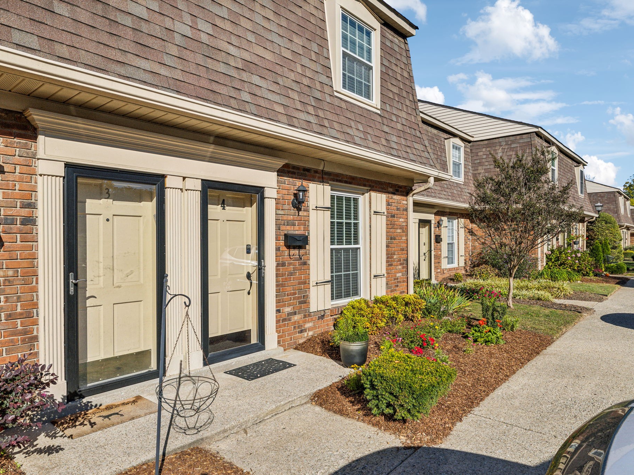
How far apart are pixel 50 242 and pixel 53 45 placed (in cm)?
171

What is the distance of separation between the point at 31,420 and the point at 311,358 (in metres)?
3.21

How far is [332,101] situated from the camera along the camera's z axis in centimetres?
650

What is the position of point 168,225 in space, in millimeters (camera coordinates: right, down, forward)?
(-1697, -140, 4853)

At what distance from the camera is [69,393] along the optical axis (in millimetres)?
4042

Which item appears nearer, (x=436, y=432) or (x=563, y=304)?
(x=436, y=432)

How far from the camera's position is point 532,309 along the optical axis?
998cm

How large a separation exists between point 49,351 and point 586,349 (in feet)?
24.3

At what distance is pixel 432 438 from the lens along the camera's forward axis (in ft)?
12.1

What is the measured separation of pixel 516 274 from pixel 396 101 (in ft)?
30.9

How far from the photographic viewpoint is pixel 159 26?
14.4 feet

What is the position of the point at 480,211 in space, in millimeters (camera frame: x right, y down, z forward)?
(3713, -584, 9542)

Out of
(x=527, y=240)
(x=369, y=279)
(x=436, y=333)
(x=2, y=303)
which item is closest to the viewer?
(x=2, y=303)

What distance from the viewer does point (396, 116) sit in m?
8.01

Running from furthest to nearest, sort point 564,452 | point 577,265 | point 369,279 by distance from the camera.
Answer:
point 577,265
point 369,279
point 564,452

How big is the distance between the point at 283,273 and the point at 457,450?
3465mm

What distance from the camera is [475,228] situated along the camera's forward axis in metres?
15.9

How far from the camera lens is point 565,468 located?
1849 mm

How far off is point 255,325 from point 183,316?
1232 mm

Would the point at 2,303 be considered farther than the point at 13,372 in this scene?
Yes

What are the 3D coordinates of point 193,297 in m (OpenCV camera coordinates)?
(-1.48, 0.72, 5.09)

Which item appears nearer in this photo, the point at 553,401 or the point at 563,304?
the point at 553,401

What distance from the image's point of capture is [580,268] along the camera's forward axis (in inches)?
667
